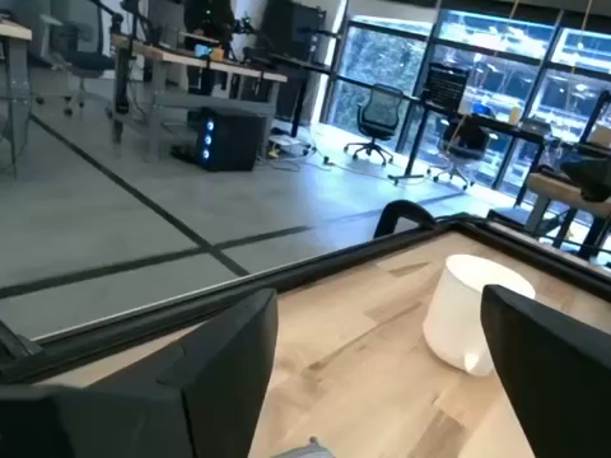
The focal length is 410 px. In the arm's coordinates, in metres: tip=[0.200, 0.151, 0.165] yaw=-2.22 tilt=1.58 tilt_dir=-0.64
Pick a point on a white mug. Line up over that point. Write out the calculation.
White mug: at (470, 312)
Spot straight below the gripper: below the image
Gap right in the image ~ 0.134 m
Gap up in the image ~ 0.225 m
Image right, in the arm's axes = (cos(yaw), sin(yaw)) = (cos(-2.22), sin(-2.22)) = (-0.605, -0.797)
Image up, in the arm's axes = (-sin(yaw), cos(yaw)) = (0.797, -0.605)
Move = gap right * image right + gap up * image up = 0.134 * (-0.605, -0.797) + 0.225 * (0.797, -0.605) = (0.098, -0.243) m
Target = tip + move = (0.200, 0.151) + (0.098, -0.243) = (0.298, -0.092) m
Distance to move = sqrt(0.098**2 + (-0.243)**2) = 0.262 m
Already lined up (within 0.02 m)? 0.262 >= 0.02, so no
